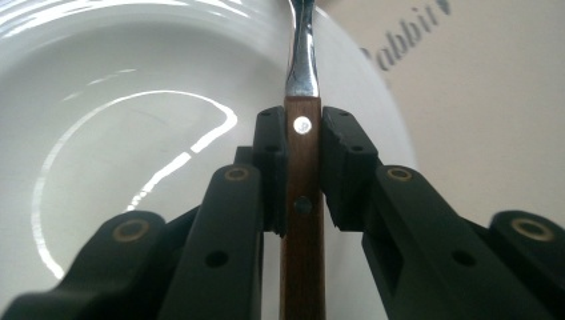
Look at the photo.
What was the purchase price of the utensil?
The photo cannot show its price.
pixel (x=161, y=190) or pixel (x=483, y=194) nearer to camera
Answer in a sentence.
Pretty sure it's pixel (x=161, y=190).
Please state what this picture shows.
The picture shows a dark robotic gripper holding a utensil by its wooden handle above a glossy white dish.
What's the depth of the point at (x=303, y=166) in this frame? Answer in a sentence.
Its depth is about 101 millimeters.
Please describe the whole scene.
Two dark gripper jaws hold the brown wooden handle of a utensil with a shiny metal neck. A glossy white dish with light reflections lies beneath it. To the right is a pale surface bearing some dark printed lettering.
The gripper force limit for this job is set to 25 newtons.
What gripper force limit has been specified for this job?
The specified gripper force limit is 25 newtons.
